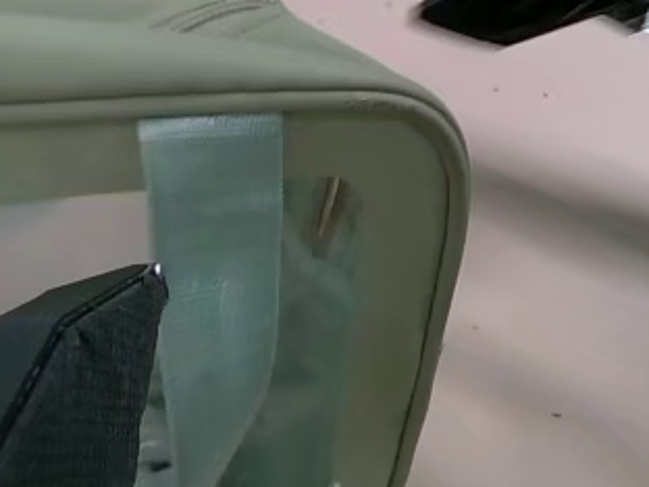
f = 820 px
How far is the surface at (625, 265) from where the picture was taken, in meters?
0.371 meters.
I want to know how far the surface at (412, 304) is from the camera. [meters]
0.190 meters.
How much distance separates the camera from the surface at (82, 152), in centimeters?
13.6 centimeters.
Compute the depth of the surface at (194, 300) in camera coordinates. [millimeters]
155 millimeters.
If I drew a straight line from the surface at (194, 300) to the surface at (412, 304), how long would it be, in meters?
0.057 meters.
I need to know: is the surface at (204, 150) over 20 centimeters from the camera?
No.
